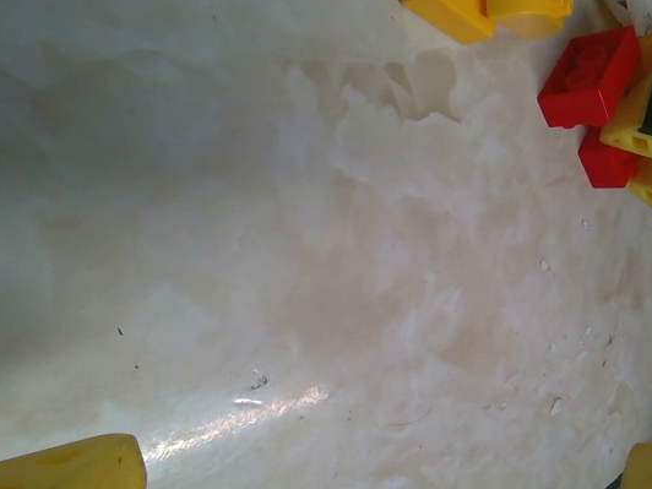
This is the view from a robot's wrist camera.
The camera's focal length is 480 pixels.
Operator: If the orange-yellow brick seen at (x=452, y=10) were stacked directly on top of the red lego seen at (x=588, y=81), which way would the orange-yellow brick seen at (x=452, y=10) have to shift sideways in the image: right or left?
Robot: right
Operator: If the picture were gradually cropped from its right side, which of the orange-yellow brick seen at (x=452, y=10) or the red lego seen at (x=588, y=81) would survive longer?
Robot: the orange-yellow brick
